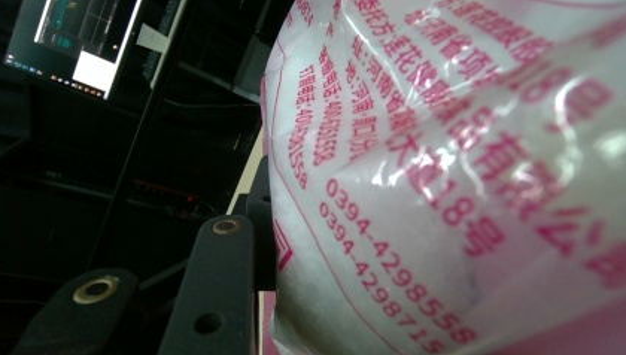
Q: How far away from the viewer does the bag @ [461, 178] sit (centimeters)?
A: 5 centimeters
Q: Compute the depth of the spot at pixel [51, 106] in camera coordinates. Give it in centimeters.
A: 173 centimeters
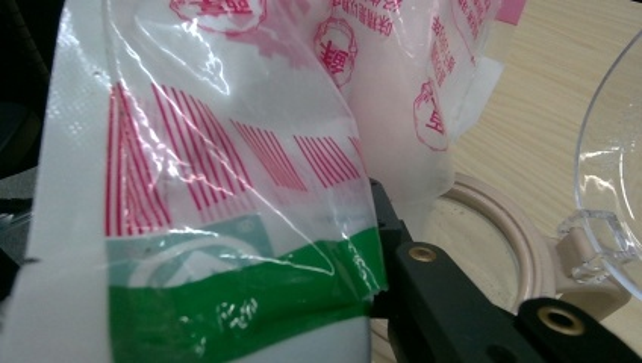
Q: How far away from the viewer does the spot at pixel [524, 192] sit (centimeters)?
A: 24 centimeters
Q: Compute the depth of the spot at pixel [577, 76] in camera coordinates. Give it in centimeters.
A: 31 centimeters
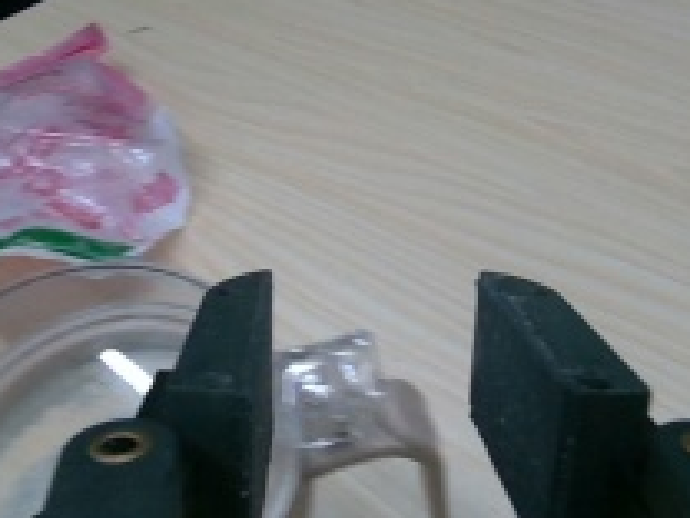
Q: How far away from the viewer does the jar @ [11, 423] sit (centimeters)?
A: 16 centimeters
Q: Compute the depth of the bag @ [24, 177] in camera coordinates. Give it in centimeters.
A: 31 centimeters
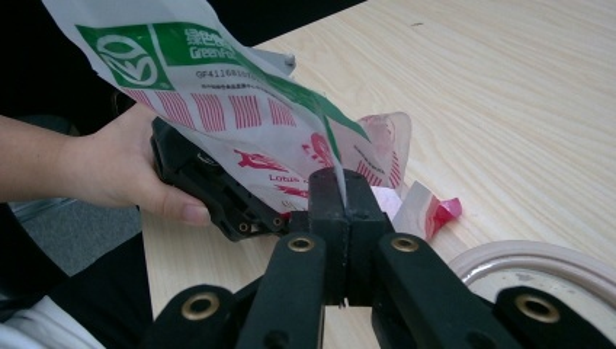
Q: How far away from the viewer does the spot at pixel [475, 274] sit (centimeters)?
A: 11 centimeters
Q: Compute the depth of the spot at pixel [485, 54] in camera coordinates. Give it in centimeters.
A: 34 centimeters
